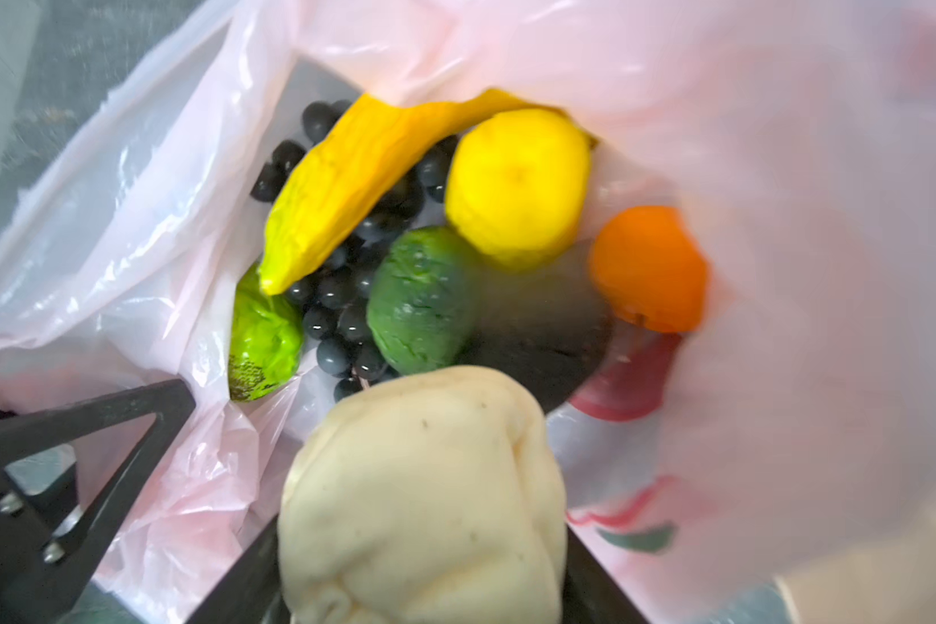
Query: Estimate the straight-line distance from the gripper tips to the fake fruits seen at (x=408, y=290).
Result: It measures 90 millimeters.
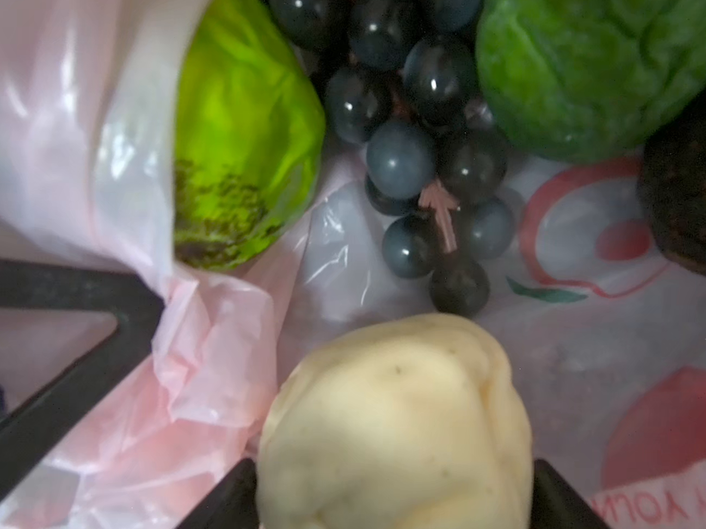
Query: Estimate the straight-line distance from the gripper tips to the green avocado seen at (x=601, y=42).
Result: It measures 104 millimeters.
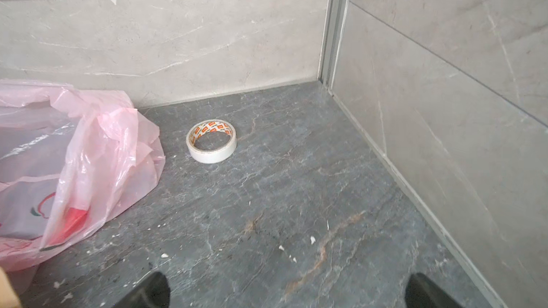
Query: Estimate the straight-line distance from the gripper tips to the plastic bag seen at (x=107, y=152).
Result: It measures 333 millimeters.
